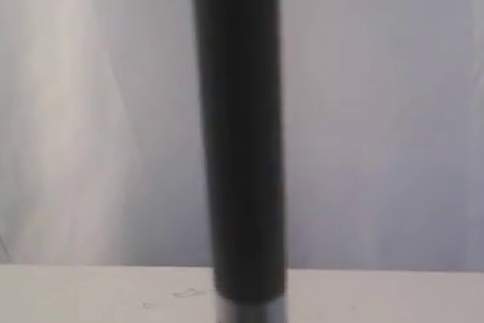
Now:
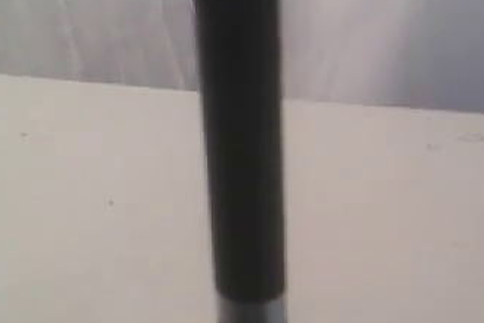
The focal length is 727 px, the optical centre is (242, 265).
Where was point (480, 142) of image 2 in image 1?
[196, 297]
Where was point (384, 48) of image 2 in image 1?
[111, 205]
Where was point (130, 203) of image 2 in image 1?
out of view
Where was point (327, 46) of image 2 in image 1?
[58, 205]
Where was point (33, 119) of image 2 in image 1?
out of view
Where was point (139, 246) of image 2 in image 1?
out of view
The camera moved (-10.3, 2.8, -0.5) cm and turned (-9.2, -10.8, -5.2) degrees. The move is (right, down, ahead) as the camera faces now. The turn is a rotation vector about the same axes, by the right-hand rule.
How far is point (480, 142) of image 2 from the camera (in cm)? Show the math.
Same point in image 1: (196, 297)
Lens distortion: small
With the camera's turn undone = (196, 297) rotated by (9.2, 10.8, 5.2) degrees = (336, 181)
Parallax in x = 336 − 480 = -144 px
Pixels from centre = 336 − 242 = 94 px
Depth = (focal length × move right − pixels from centre × move ahead) / parallax = (727 × (-10.3) − 94 × (-0.5)) / (-144) = (-7488.1 − (-47)) / (-144) = -7441.1 / (-144) = 51.7 cm
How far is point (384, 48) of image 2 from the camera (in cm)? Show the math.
Same point in image 1: (111, 205)
Lens distortion: small
With the camera's turn undone = (111, 205) rotated by (9.2, 10.8, 5.2) degrees = (259, 81)
Parallax in x = 259 − 384 = -125 px
Pixels from centre = 259 − 242 = 17 px
Depth = (focal length × move right − pixels from centre × move ahead) / parallax = (727 × (-10.3) − 17 × (-0.5)) / (-125) = (-7488.1 − (-8.5)) / (-125) = -7479.6 / (-125) = 59.8 cm
